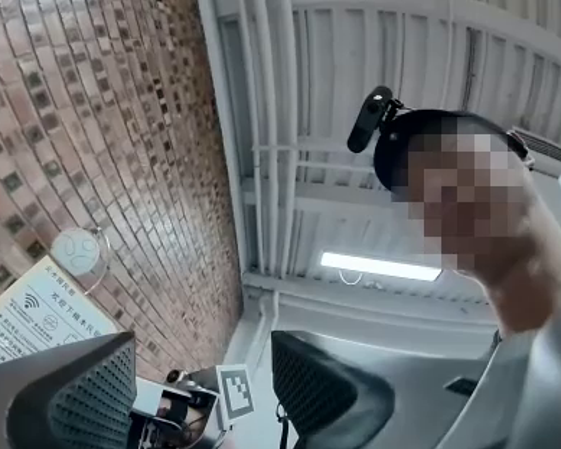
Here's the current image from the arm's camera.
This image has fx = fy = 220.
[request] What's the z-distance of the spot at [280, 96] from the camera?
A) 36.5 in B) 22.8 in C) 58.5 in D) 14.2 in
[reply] C
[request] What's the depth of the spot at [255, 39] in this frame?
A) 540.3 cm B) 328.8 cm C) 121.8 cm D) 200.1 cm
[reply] C
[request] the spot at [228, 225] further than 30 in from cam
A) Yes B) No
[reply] A
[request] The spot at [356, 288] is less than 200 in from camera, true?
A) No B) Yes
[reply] B
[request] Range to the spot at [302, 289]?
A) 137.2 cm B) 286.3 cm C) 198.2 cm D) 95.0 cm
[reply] B
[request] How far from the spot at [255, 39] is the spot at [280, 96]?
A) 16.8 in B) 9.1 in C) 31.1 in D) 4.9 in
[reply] A
